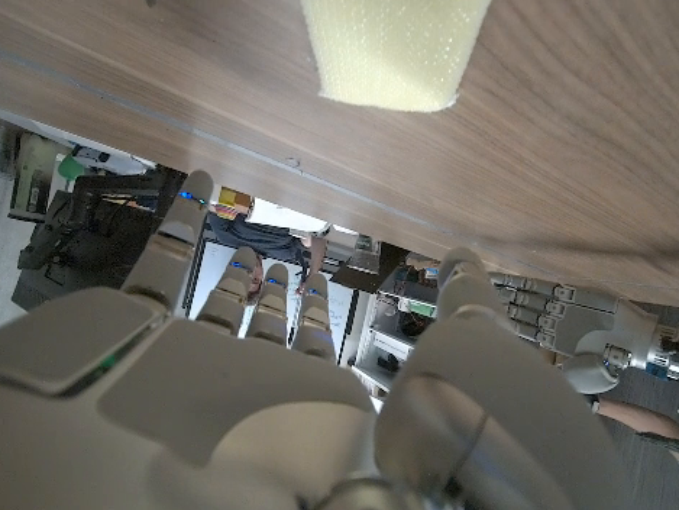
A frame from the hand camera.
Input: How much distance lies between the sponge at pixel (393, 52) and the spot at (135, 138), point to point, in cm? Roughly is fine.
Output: About 42 cm
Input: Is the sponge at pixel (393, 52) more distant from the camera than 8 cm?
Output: Yes
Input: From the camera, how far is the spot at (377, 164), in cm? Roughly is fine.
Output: About 32 cm
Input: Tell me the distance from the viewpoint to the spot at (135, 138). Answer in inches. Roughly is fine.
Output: About 17 in
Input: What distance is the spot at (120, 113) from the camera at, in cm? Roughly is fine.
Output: About 36 cm
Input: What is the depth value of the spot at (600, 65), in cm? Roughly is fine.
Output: About 15 cm
